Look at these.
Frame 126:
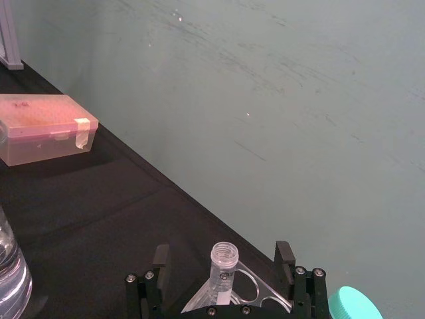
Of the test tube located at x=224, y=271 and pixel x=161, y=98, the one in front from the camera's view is the test tube located at x=224, y=271.
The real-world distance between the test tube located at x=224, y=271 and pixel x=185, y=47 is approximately 702mm.
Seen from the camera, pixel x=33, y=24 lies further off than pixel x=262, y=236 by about 281mm.
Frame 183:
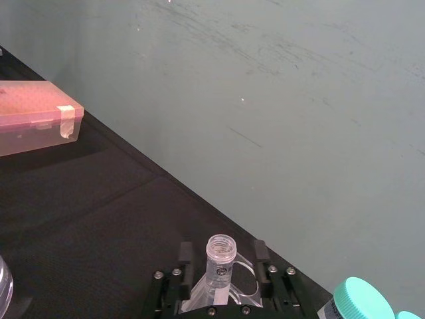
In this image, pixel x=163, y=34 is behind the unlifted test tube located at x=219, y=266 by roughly 571mm.
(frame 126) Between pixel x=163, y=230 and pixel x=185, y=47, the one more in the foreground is pixel x=163, y=230.
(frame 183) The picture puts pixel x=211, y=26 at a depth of 664mm.
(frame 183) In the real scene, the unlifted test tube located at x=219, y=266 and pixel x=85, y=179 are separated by 249mm, point to point.
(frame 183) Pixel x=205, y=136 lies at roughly 766mm from the camera.
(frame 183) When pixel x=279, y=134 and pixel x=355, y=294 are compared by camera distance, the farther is pixel x=279, y=134.
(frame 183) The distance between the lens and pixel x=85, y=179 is 337mm.
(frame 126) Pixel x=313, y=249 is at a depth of 708mm.
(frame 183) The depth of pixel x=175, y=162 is 848mm.
